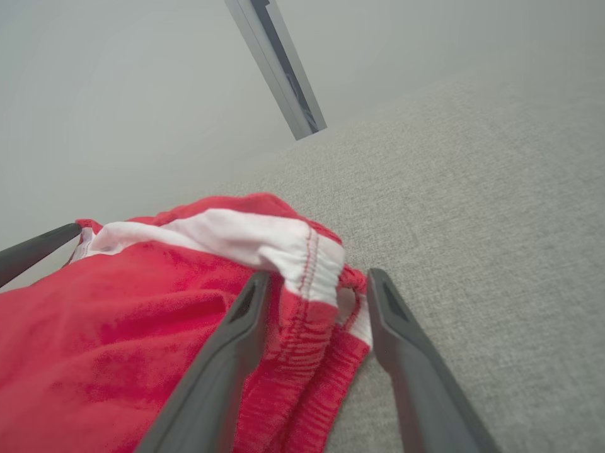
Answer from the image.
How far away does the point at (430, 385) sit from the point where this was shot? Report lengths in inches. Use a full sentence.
Relative to the camera, the point at (430, 385) sits at a depth of 2.5 in.
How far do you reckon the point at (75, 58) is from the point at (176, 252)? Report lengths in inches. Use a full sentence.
A straight line from the point at (75, 58) to the point at (176, 252) would be 23.9 in long.
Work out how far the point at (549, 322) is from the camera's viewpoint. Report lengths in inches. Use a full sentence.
Looking through the camera, the point at (549, 322) is about 3.6 in away.
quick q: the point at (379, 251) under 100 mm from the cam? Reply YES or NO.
NO
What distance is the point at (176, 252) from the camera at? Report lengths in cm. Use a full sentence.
From the lens, the point at (176, 252) is about 14.3 cm away.
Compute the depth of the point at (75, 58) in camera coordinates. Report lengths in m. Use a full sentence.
The estimated depth of the point at (75, 58) from the camera is 0.554 m.
